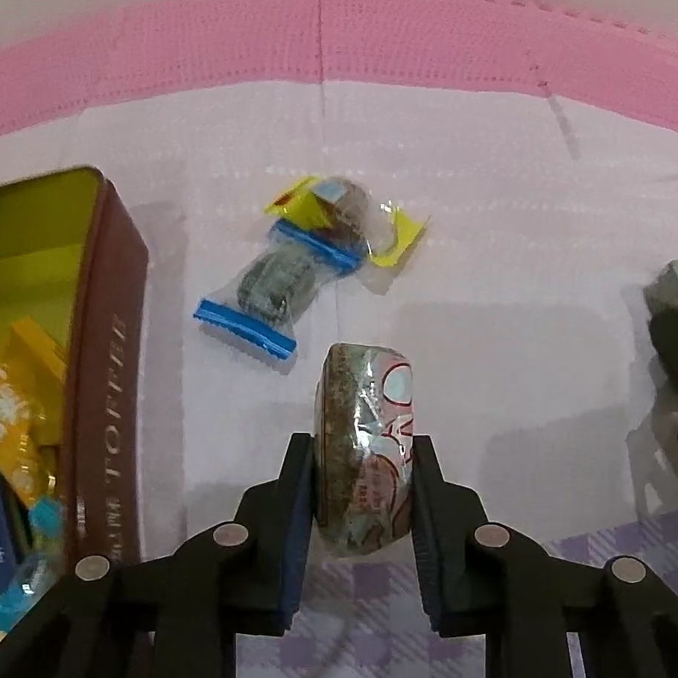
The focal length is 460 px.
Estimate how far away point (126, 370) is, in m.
0.154
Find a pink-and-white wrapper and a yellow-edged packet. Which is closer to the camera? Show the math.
Pink-and-white wrapper: at (366, 446), depth ≈ 10.4 cm
Yellow-edged packet: at (349, 211), depth ≈ 17.3 cm
Comparison: 10.4 < 17.3
Answer: pink-and-white wrapper
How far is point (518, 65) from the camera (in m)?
0.262
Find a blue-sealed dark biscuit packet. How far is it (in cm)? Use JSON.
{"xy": [275, 290], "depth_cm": 16.1}
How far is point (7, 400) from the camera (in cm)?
12.1
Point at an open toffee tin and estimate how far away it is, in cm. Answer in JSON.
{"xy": [118, 346], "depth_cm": 14.9}
